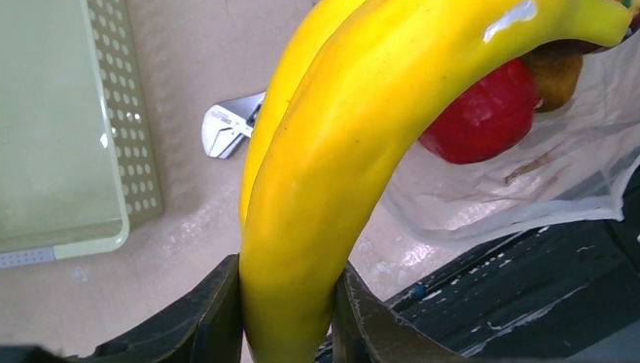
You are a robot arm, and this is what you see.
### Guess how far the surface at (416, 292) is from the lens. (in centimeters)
38.2

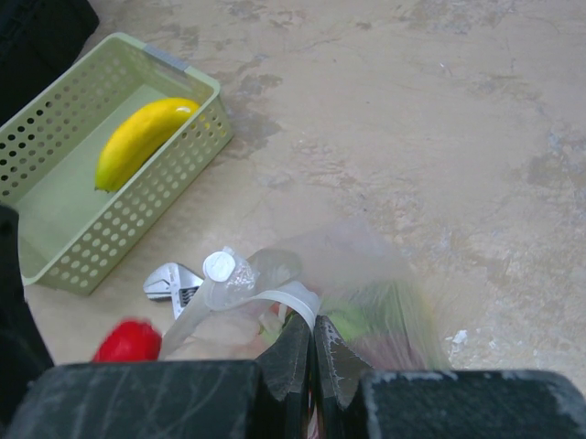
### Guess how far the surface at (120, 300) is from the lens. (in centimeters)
46.1

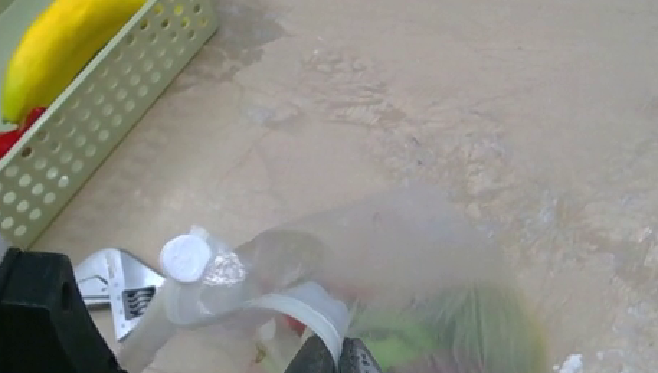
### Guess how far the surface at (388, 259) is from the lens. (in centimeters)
41.7

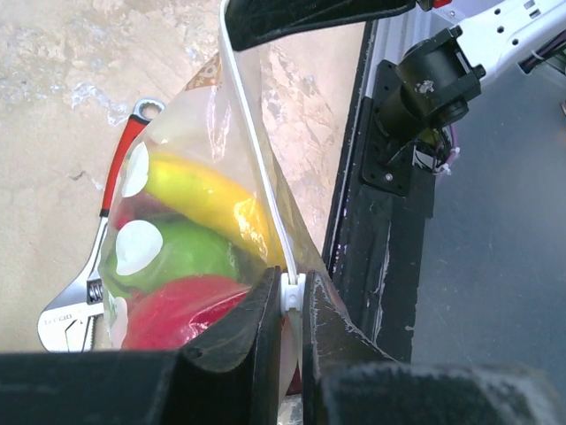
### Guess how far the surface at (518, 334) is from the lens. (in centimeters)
47.7

